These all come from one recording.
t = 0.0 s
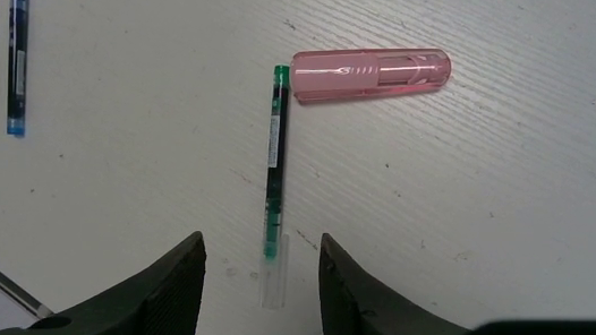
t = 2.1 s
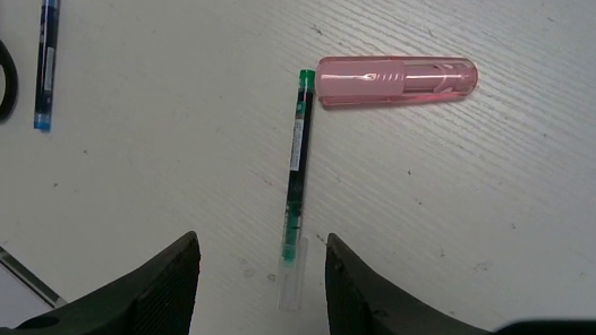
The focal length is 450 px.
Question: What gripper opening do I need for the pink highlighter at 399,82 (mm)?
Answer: 26 millimetres

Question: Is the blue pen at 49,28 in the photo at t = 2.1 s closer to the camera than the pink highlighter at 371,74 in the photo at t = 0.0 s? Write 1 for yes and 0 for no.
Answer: 0

